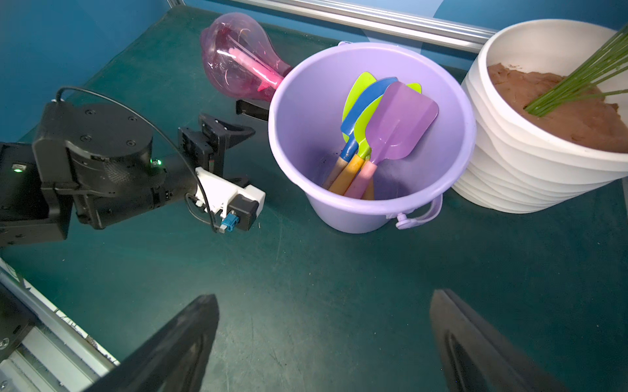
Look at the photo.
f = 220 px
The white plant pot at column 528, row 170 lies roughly 29.4 centimeters from the fingertips.
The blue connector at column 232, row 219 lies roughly 21.0 centimeters from the fingertips.
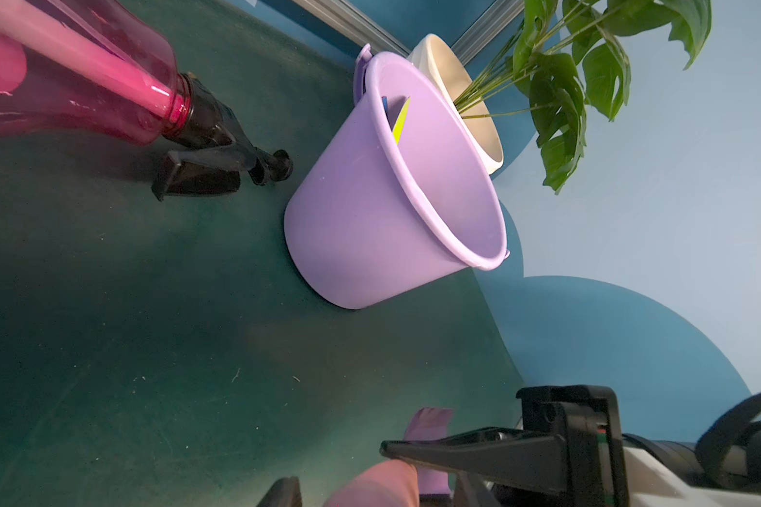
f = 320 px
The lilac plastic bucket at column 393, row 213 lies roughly 19.7 centimeters from the fingertips.
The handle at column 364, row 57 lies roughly 30.1 centimeters from the fingertips.
